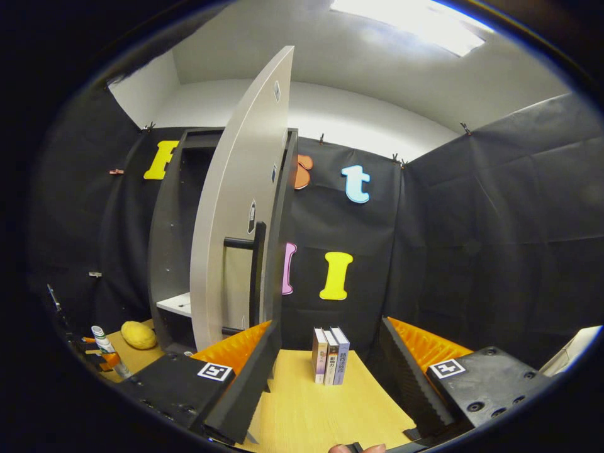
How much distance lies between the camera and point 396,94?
118.3 centimetres

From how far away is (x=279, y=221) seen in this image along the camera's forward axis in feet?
1.488

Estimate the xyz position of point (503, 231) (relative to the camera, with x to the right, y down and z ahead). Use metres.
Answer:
(0.678, 0.015, 0.430)

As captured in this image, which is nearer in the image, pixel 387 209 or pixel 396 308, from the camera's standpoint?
pixel 396 308

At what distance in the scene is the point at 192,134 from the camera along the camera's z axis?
0.483 meters

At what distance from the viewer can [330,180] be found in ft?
3.473

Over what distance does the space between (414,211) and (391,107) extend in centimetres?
111.3

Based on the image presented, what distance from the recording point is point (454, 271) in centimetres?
62.5

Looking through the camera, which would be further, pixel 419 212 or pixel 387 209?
pixel 387 209

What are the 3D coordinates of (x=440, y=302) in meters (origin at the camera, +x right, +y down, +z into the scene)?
(0.572, 0.366, 0.646)

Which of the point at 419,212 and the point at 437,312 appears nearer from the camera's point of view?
the point at 437,312

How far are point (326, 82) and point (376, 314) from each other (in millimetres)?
1941

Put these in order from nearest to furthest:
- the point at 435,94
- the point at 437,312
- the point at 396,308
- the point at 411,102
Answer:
the point at 437,312 < the point at 396,308 < the point at 435,94 < the point at 411,102

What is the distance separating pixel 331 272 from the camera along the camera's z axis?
989 mm

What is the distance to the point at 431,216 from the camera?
0.831 meters

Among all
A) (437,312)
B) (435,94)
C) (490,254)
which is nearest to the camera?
(490,254)

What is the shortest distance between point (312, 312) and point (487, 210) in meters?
0.958

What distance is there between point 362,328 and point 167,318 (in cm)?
95.3

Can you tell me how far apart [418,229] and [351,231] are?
1.169ft

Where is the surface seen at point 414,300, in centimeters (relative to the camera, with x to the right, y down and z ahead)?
(53.0, 40.7, 80.2)

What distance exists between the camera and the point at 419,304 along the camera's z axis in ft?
2.503

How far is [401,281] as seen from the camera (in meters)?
0.931

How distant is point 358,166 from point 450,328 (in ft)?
3.482
